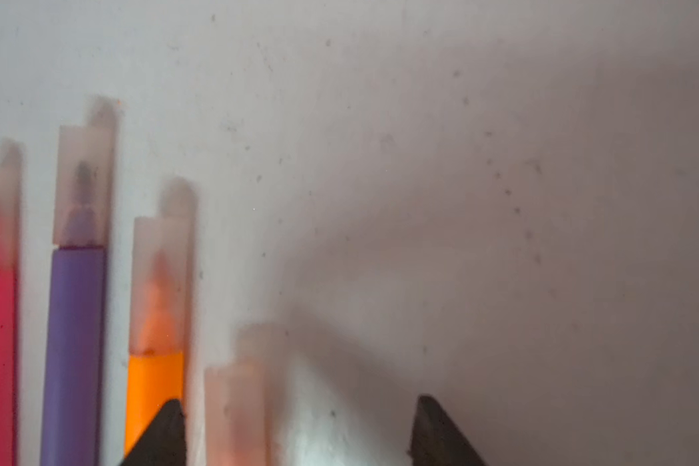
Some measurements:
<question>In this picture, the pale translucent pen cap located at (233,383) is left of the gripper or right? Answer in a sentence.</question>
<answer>The pale translucent pen cap located at (233,383) is positioned to the gripper's left.</answer>
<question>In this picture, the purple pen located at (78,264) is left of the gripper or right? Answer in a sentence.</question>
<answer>The purple pen is positioned to the gripper's left.</answer>
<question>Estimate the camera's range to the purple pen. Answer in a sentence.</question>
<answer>From the lens, the purple pen is about 139 millimetres away.</answer>
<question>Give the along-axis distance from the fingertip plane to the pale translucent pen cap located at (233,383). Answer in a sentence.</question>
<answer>Only counting the approach direction, the pale translucent pen cap located at (233,383) is forward of the fingertip plane by 24 millimetres.</answer>
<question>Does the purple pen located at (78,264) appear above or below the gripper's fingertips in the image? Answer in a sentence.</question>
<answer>The purple pen located at (78,264) appears above the gripper's fingertips in the image.</answer>
